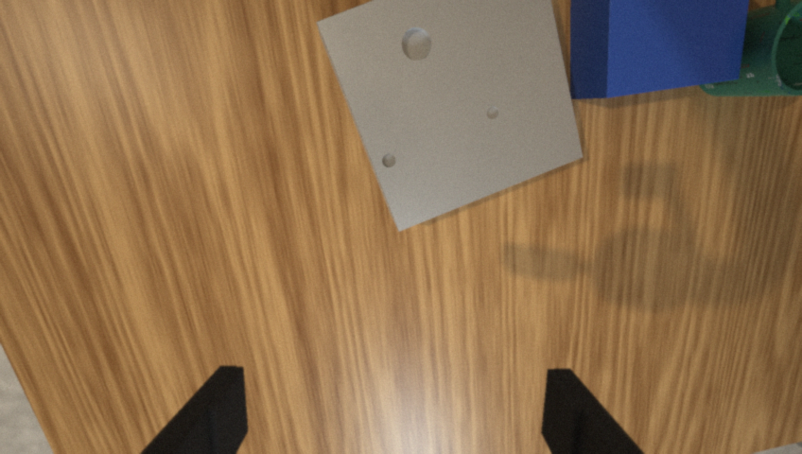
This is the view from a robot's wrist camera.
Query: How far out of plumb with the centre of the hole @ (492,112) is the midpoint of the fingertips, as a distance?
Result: ~14.5 cm.
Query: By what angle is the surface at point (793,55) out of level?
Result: ~89 deg.
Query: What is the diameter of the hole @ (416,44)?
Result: ~2.4 cm.
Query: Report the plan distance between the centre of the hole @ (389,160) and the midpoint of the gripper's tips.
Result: ~5.2 cm.
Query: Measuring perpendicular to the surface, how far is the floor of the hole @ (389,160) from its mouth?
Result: ~0.5 cm.
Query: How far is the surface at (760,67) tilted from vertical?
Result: ~1 deg.
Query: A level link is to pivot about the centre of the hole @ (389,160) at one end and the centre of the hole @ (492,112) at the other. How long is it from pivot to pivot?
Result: ~9.9 cm.
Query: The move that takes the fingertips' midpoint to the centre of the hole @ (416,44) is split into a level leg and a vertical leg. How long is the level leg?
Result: ~14.6 cm.
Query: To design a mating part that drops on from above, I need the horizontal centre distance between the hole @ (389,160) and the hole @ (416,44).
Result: ~9.5 cm.
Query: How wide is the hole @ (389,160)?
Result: ~1.2 cm.
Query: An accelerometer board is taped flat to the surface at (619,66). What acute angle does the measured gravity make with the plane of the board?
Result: ~90 deg.
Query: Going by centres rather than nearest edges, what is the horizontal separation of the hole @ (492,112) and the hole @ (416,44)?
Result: ~8.6 cm.
